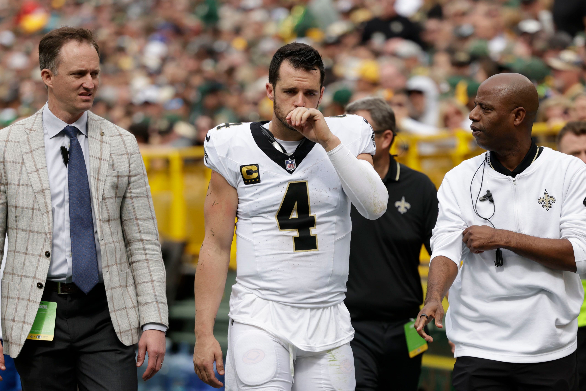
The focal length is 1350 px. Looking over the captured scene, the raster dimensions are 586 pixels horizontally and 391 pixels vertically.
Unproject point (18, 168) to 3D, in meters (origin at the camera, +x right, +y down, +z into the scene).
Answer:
(-1.35, -0.13, 6.65)

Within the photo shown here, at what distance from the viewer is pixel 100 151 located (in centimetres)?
698

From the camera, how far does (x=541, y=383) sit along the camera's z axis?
20.8 ft

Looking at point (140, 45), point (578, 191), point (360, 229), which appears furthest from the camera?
point (140, 45)

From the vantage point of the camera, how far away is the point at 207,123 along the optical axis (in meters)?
21.0

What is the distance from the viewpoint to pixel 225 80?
24.7m

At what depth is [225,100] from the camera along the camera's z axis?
2236 cm

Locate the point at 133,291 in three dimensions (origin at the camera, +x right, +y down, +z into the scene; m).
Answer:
(-0.83, 0.50, 7.04)

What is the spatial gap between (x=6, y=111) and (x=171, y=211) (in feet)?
38.2

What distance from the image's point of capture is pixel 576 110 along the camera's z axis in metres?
11.0

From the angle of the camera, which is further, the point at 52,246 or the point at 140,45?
the point at 140,45

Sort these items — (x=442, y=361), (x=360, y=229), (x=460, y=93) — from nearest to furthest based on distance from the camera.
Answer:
(x=360, y=229), (x=442, y=361), (x=460, y=93)

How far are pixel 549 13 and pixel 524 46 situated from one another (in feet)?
6.41

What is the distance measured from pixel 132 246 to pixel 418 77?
1075cm

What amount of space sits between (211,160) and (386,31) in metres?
15.5

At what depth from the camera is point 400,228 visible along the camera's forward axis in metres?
8.95

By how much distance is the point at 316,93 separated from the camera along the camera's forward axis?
269 inches

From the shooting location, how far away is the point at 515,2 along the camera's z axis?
2067 cm

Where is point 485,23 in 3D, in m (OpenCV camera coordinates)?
(2.73, -2.43, 19.20)

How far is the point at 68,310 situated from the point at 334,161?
1.49m

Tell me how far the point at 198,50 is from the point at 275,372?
73.6 feet

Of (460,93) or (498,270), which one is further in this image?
(460,93)

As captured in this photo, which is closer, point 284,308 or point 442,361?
point 284,308
